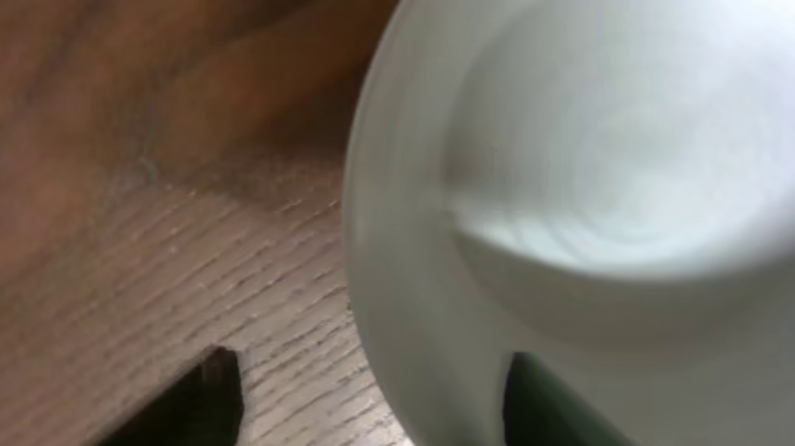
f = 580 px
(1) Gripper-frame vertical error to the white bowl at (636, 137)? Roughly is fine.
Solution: It's 3 cm up in the gripper's frame.
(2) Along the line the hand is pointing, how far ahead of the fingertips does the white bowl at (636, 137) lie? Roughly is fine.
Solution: About 4 cm along the axis.
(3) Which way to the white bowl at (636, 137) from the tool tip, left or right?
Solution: Right, judging by the image.
